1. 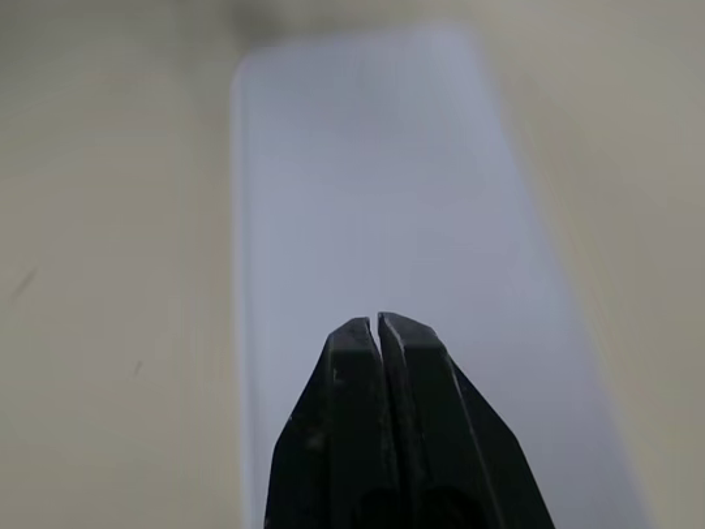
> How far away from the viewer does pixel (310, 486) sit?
Roughly 0.06 m.
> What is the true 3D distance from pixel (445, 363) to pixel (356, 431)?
roughly 0.02 m
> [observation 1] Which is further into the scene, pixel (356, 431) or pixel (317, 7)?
I'd go with pixel (317, 7).
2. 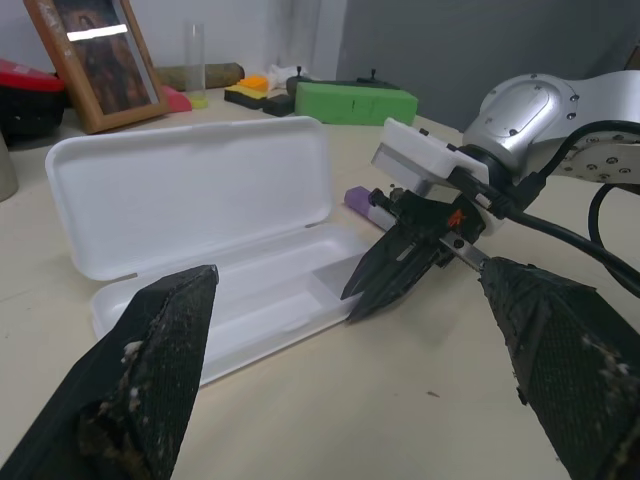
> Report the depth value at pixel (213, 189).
About 0.29 m.
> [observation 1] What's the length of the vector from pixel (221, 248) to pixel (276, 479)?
They're about 0.12 m apart.
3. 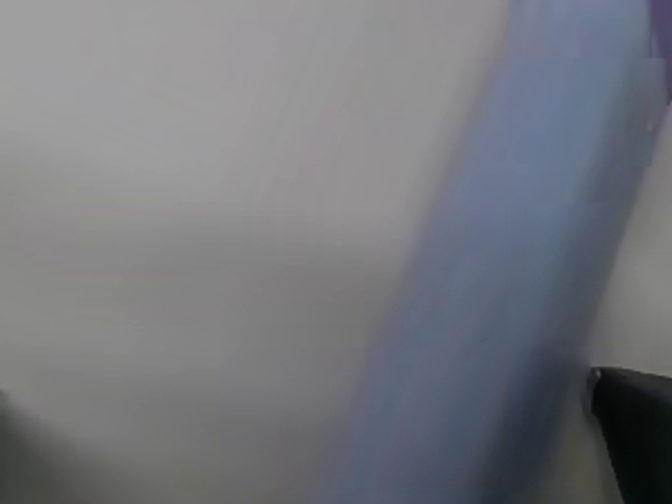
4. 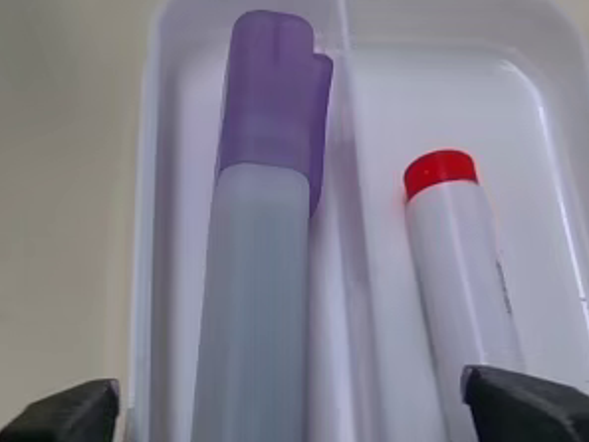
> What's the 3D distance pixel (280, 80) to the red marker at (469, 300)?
My estimate is 0.05 m.
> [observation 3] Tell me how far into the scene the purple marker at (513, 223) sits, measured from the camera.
About 0.09 m from the camera.
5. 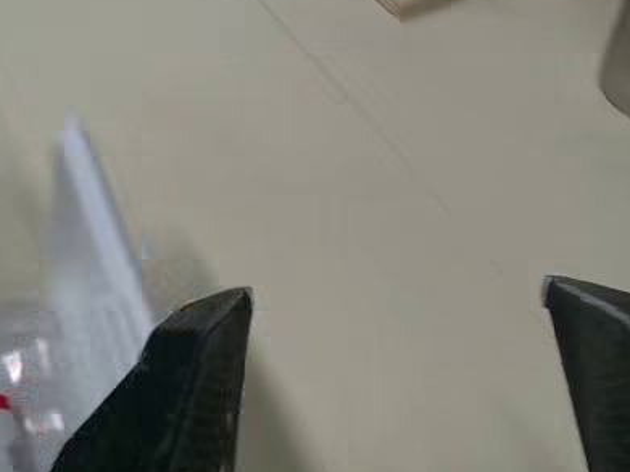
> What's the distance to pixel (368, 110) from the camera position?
0.36 m from the camera.
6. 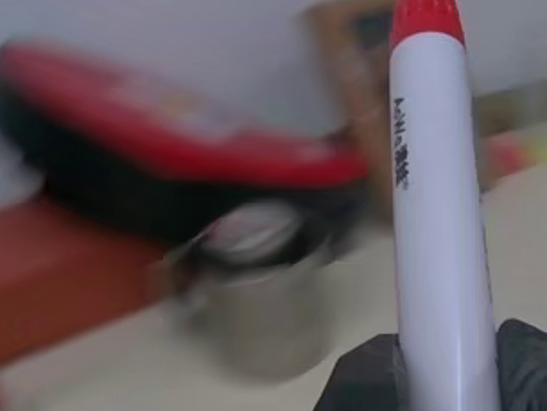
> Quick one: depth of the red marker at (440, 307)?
Around 0.09 m.
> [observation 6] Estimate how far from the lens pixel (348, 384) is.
Around 0.08 m.
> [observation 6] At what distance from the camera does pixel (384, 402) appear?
About 0.07 m from the camera.
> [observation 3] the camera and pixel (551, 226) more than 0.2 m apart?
No.
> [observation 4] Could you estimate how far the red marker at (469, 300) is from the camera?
About 0.13 m.
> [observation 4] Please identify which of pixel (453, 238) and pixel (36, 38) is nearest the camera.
The nearer one is pixel (453, 238).
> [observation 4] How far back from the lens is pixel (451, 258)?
It's about 0.14 m away.
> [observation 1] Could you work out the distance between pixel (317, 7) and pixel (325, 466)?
Best guess: 0.22 m.
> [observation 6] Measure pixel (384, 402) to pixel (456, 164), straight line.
It comes to 0.05 m.
